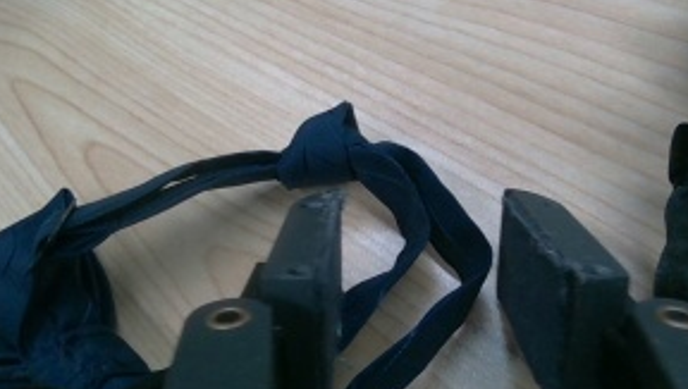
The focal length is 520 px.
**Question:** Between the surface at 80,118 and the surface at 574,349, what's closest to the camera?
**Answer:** surface at 574,349

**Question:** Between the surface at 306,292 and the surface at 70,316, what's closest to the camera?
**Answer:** surface at 306,292

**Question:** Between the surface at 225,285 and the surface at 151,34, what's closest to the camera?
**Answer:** surface at 225,285

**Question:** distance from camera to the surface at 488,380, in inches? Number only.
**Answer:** 3.9

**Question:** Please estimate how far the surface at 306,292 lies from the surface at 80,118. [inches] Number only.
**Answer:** 5.0

